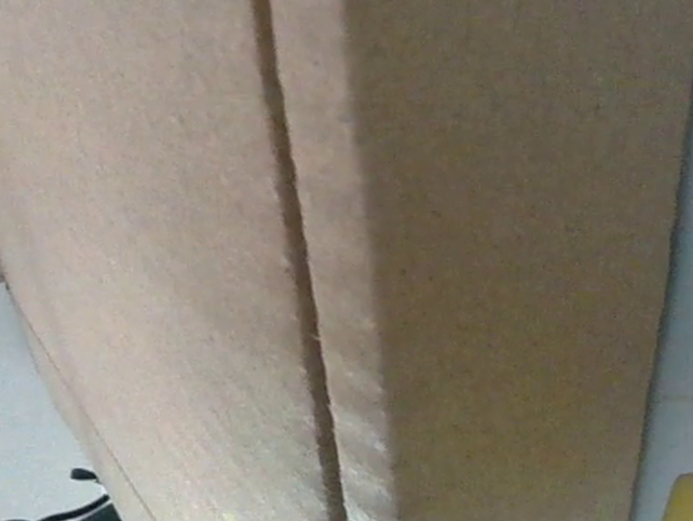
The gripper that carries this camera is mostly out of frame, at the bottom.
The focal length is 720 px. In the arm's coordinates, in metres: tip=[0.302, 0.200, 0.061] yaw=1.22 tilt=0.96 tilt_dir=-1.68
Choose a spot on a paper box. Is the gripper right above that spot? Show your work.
Paper box: pixel (452, 175)
Spot straight below the gripper: (316, 500)
Error right in the image ≈ 0.007 m
Error up in the image ≈ 0.051 m
Image right, in the arm's axes = (cos(yaw), sin(yaw)) = (cos(1.22), sin(1.22)) = (0.344, 0.939)
Image up, in the arm's axes = (-sin(yaw), cos(yaw)) = (-0.939, 0.344)
Move = error right × image right + error up × image up = 0.007 × (0.344, 0.939) + 0.051 × (-0.939, 0.344) = (-0.045, 0.024) m
Goal = tip + move = (0.302, 0.200) + (-0.045, 0.024) = (0.257, 0.224) m
Length of the move = √((-0.045)² + 0.024²) = 0.051 m
Lined up (within 0.02 m)? 0.051 ≥ 0.02, so no
